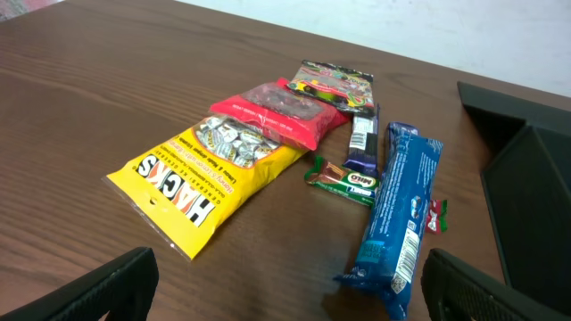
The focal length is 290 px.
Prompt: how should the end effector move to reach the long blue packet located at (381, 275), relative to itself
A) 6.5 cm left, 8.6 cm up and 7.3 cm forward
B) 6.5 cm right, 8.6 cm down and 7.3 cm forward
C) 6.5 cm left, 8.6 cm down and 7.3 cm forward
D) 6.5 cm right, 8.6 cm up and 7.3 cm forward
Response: B)

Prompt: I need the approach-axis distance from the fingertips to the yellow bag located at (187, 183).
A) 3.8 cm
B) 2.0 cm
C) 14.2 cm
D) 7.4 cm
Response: C)

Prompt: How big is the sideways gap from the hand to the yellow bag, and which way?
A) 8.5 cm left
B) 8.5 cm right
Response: A)

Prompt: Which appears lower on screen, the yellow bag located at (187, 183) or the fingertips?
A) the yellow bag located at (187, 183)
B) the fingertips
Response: B)

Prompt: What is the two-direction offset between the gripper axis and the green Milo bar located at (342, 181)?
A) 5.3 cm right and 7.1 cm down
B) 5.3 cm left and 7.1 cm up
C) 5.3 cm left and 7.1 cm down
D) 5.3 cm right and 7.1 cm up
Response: A)

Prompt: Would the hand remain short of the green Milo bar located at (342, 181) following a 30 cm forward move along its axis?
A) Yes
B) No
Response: B)

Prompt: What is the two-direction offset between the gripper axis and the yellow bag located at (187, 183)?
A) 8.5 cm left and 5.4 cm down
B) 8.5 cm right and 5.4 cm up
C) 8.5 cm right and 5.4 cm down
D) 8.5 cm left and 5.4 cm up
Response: A)

